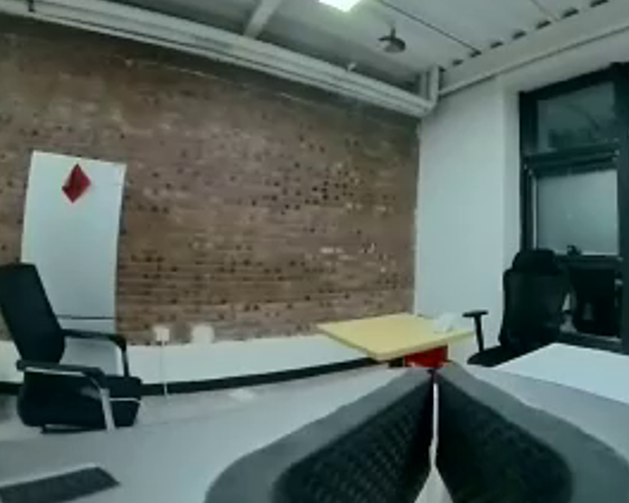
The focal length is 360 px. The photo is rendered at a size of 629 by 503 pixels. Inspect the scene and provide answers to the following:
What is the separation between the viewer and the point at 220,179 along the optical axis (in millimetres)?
2943

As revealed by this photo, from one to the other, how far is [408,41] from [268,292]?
2489 millimetres

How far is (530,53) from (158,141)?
303.1cm

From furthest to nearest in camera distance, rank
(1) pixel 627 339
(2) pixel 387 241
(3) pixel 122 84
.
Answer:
1. (2) pixel 387 241
2. (3) pixel 122 84
3. (1) pixel 627 339

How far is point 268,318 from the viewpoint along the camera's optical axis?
10.354ft

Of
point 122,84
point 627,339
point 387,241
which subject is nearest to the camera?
point 627,339

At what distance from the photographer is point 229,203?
2.99 metres

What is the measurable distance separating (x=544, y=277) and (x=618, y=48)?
1.81 metres

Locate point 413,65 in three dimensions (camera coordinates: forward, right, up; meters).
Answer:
(3.208, 0.910, 1.857)

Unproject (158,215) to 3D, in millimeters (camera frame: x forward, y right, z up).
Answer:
(2777, -1174, 239)

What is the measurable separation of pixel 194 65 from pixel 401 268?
2.67m

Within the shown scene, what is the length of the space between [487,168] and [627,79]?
1.43m

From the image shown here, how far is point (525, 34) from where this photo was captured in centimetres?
225.8

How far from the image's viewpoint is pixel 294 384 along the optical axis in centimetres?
308.5

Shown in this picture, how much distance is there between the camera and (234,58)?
8.901ft

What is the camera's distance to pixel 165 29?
2345 mm

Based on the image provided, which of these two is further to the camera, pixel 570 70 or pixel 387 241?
pixel 387 241

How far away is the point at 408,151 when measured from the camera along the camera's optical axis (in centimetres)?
365.0

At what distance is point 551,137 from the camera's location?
260.5 cm

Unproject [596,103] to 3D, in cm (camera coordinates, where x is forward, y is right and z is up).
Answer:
(217.1, 226.3, 118.4)

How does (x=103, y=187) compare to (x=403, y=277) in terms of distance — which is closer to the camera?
(x=103, y=187)

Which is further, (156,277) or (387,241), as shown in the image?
(387,241)

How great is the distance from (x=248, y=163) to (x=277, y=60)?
33.86 inches
